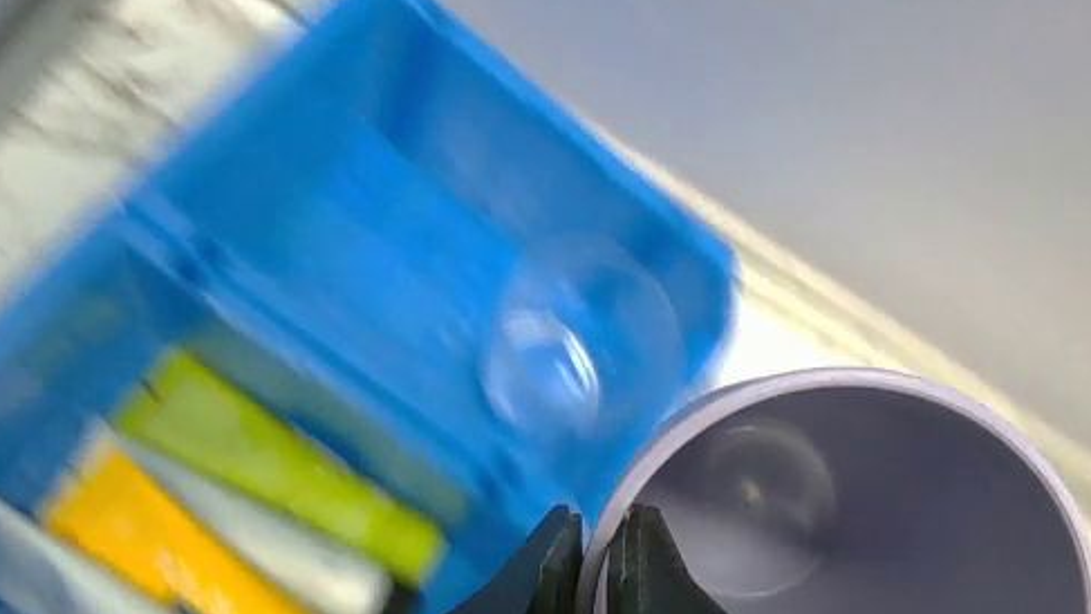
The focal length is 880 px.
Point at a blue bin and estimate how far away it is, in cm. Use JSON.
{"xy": [332, 236], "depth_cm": 44.2}
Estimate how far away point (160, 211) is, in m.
0.312
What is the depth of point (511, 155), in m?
0.416
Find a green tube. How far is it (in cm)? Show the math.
Position in the image: (193, 415)
Edge pixels: (142, 386), (442, 546)
Span in pixels = sqrt((442 - 142)**2 + (546 - 386)**2) = 340 px
Actual span ~ 15.2 cm
Depth = focal length * actual span / span in pixels = 880 * 15.2 / 340 = 39.3 cm
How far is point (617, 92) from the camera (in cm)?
48.7
